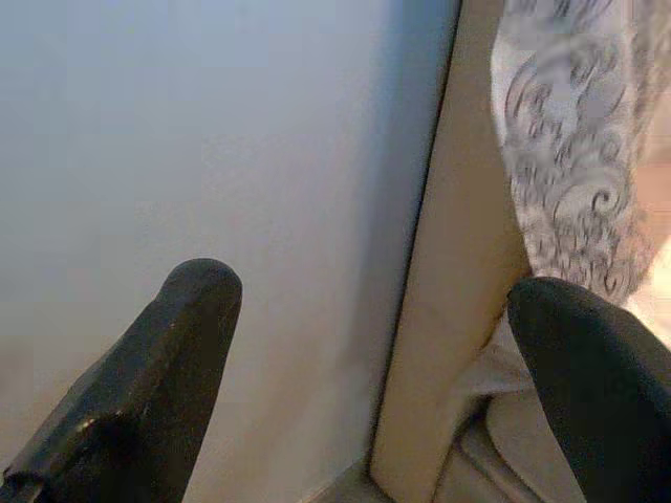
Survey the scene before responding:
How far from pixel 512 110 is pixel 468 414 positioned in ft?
1.459

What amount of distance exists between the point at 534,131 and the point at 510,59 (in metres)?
0.062

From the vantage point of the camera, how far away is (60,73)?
0.232 m

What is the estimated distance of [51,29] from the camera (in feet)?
0.726

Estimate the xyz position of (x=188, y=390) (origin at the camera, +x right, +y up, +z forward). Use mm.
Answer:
(-25, -23, 72)

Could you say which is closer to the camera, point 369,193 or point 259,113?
point 259,113

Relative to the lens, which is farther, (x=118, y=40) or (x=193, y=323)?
(x=118, y=40)

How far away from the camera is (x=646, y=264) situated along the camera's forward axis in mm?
462

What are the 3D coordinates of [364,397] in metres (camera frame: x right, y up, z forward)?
(0.041, -0.239, 0.710)

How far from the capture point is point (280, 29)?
31.4cm

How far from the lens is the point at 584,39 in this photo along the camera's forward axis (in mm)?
345

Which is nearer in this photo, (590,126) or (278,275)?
(590,126)

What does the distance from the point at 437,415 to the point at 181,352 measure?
63.9cm

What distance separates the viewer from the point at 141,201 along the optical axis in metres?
0.298

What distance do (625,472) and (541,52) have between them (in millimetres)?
361

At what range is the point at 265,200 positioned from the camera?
0.378m

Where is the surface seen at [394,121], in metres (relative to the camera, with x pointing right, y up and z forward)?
(0.058, 0.138, 0.450)

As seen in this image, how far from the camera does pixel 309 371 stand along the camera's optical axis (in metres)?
0.546

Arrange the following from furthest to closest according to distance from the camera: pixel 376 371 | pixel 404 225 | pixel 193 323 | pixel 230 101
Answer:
pixel 376 371 → pixel 404 225 → pixel 230 101 → pixel 193 323

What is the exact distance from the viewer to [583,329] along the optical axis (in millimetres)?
77

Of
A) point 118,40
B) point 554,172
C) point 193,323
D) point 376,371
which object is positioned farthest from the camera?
point 376,371

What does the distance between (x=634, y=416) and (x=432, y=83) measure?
0.454m

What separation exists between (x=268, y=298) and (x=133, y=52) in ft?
0.821
